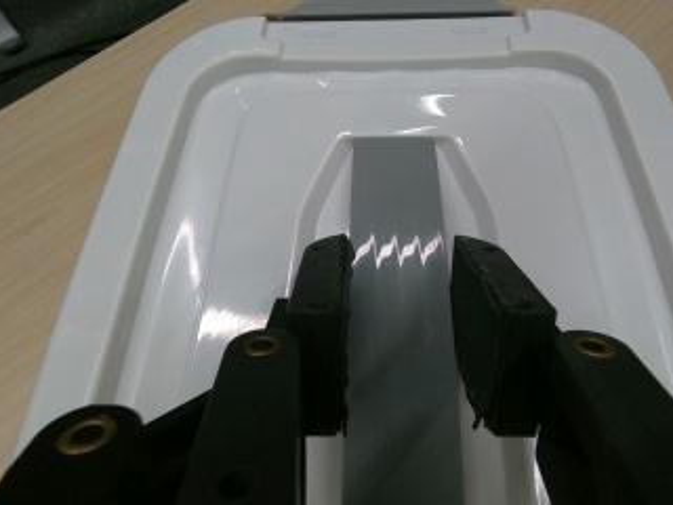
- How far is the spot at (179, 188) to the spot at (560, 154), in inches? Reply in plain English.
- 6.0 in or so.
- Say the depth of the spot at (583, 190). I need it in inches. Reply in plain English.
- It's about 6.7 in away.
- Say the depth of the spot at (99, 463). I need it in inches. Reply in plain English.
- The spot at (99, 463) sits about 2.1 in away.
